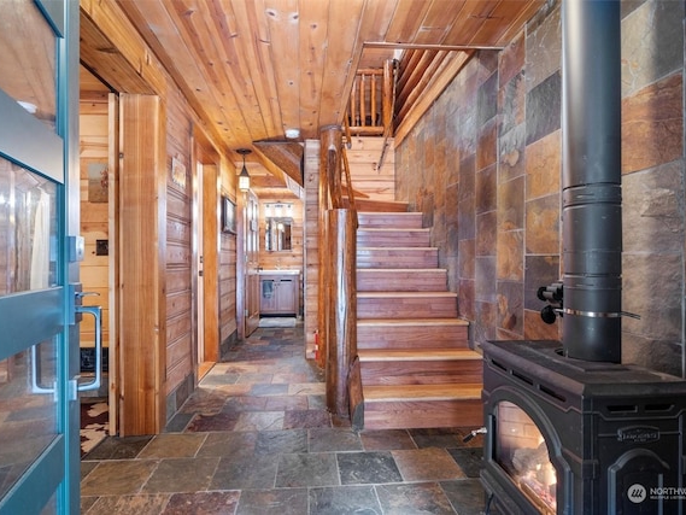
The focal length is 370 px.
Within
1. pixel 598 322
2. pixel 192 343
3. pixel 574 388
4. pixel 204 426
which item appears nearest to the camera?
pixel 574 388

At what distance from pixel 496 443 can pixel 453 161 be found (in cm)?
209

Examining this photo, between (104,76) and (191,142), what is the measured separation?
0.94 metres

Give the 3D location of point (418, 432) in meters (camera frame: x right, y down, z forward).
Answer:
(0.45, 1.05, 2.25)

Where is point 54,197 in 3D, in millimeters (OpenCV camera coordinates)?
(-781, -163, 981)

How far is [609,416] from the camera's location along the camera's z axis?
0.98m

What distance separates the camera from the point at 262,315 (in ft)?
22.8

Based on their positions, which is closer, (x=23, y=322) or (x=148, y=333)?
(x=23, y=322)

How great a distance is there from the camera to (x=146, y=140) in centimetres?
216

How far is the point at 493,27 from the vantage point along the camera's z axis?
207cm

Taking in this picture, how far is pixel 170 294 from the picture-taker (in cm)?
249

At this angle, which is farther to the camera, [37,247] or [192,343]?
[192,343]

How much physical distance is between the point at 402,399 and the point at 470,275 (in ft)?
3.33

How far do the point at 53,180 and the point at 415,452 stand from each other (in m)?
2.02

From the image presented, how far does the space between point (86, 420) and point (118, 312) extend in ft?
2.96

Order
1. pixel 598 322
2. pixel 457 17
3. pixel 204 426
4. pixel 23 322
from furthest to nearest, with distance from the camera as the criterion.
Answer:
pixel 204 426 → pixel 457 17 → pixel 598 322 → pixel 23 322

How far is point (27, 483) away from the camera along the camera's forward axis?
825 mm

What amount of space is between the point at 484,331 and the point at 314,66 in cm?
204

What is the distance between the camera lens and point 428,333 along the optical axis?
8.94 ft

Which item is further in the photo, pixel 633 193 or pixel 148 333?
pixel 148 333

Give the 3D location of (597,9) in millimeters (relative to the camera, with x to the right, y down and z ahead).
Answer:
(788, -771, 1180)

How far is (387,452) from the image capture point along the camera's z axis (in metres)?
2.03

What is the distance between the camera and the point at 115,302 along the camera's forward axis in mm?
2146
